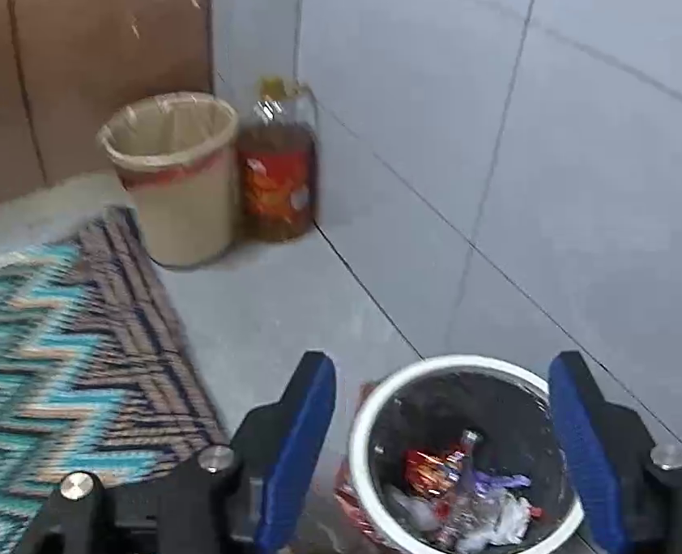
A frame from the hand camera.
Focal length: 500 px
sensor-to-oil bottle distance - 979 mm
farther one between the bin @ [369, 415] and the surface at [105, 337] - the bin @ [369, 415]
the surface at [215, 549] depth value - 65 mm
